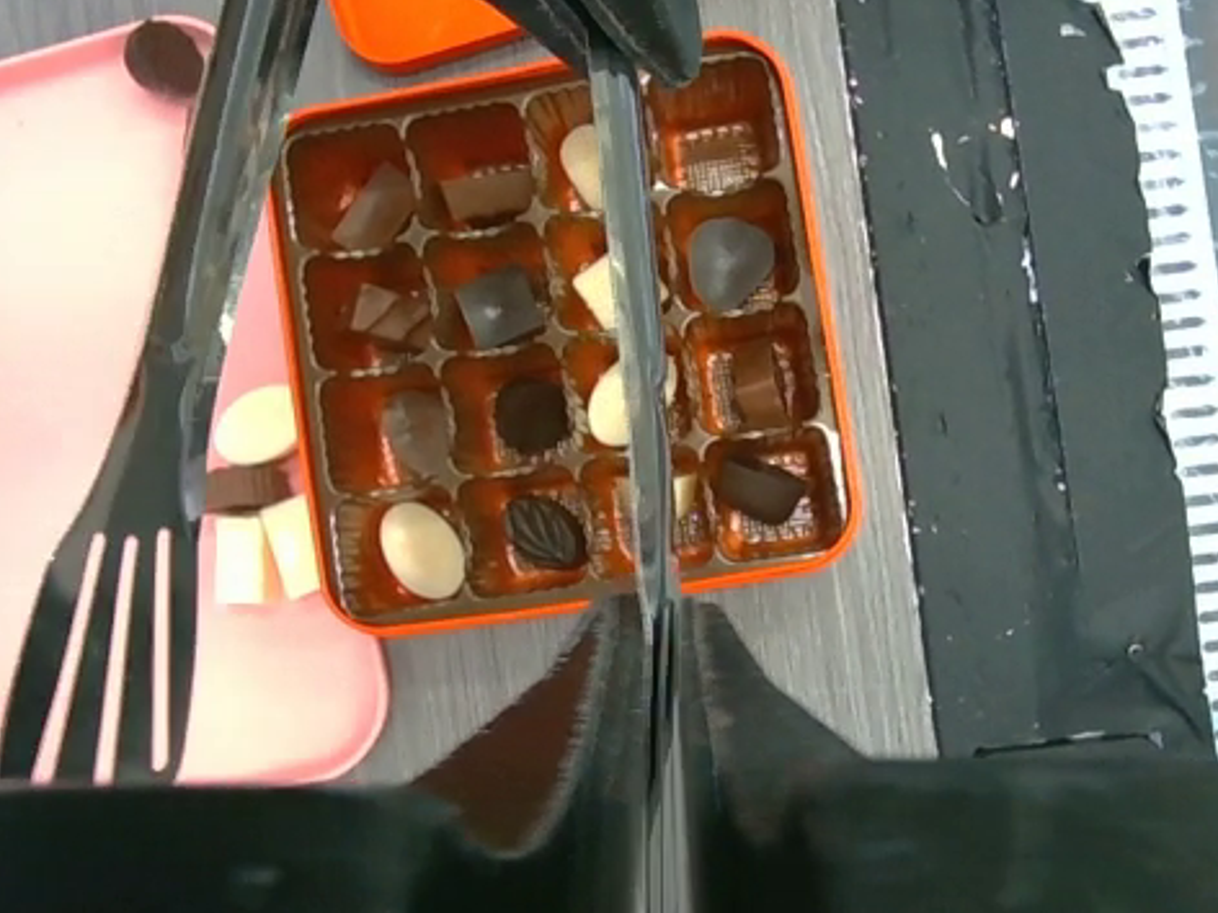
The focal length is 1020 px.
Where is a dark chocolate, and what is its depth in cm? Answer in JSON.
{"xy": [540, 527], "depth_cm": 37.3}
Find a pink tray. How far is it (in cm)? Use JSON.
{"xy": [29, 168], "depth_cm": 40.8}
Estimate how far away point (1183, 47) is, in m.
0.383
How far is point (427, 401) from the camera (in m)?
0.377
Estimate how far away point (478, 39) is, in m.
0.394
